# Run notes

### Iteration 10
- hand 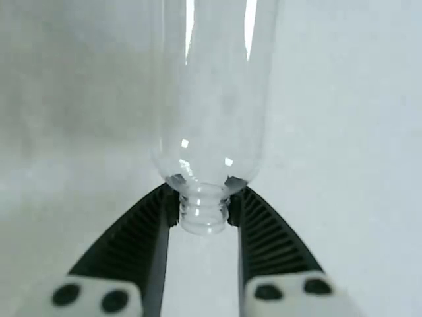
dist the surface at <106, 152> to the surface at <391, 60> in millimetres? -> 190 mm.
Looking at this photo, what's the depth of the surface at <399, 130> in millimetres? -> 217 mm.
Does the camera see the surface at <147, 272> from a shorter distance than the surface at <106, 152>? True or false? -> True.

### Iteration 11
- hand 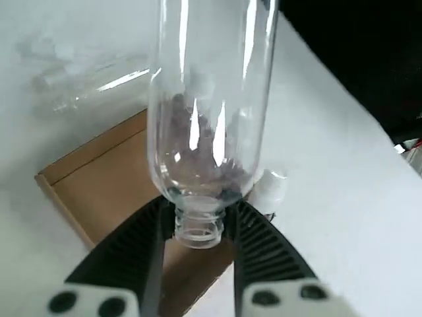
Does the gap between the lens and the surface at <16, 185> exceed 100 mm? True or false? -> True.
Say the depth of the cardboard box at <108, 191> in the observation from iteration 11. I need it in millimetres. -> 294 mm.
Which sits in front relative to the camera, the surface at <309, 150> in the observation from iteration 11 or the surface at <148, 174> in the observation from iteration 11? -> The surface at <148, 174> in the observation from iteration 11.
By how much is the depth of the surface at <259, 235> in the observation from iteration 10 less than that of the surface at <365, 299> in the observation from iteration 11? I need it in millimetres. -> 253 mm.
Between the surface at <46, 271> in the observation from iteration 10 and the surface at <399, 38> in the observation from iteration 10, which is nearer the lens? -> The surface at <46, 271> in the observation from iteration 10.
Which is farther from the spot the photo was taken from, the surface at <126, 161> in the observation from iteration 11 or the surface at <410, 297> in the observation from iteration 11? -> The surface at <410, 297> in the observation from iteration 11.
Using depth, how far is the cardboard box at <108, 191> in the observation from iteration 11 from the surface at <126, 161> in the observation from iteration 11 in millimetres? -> 35 mm.
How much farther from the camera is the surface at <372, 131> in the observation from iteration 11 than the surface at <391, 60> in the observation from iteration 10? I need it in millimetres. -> 261 mm.
